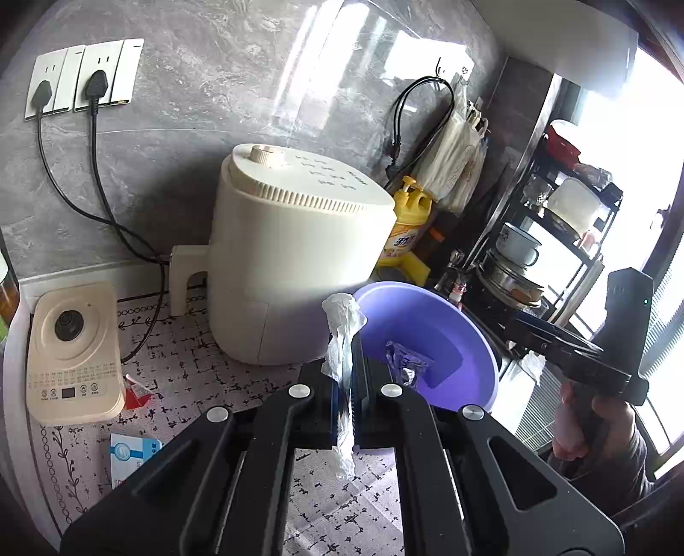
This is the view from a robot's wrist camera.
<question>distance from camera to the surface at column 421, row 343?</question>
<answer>0.357 metres</answer>
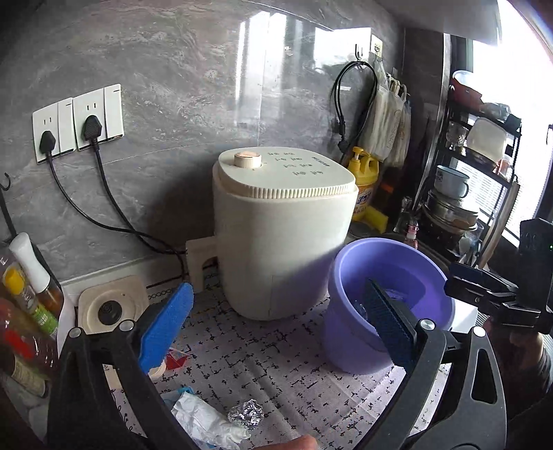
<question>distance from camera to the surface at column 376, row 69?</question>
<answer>0.466 metres</answer>
